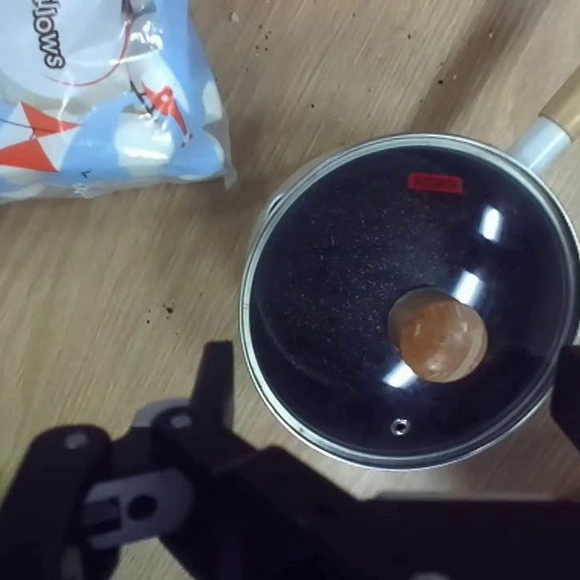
[request] Suppose the gripper picks items starting from the bottom of the frame and working up. Which of the lid at (419,212) or the round wooden knob at (437,327) does it pick first? Format: JSON
[reply] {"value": "the round wooden knob"}
[request] Along a one-metre shelf, which could you line up more of, end to end: the lid at (419,212) or the round wooden knob at (437,327)? Format: JSON
[reply] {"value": "the round wooden knob"}
[request] Standing equally far from each, which of the lid at (419,212) or the round wooden knob at (437,327) would call for the shorter focal length to fill the shot? Format: JSON
[reply] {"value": "the lid"}
[request] Which of the lid at (419,212) or the round wooden knob at (437,327) survives longer if the picture is cropped upward from its bottom? Format: JSON
[reply] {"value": "the lid"}
